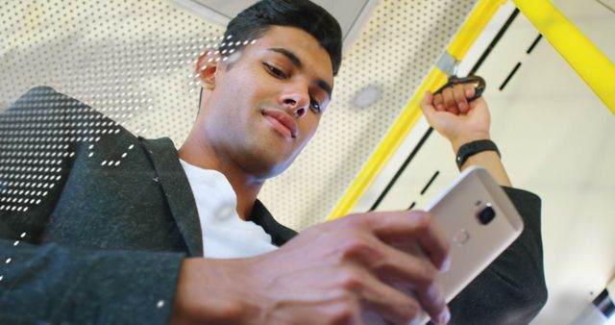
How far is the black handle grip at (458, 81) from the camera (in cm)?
111.7
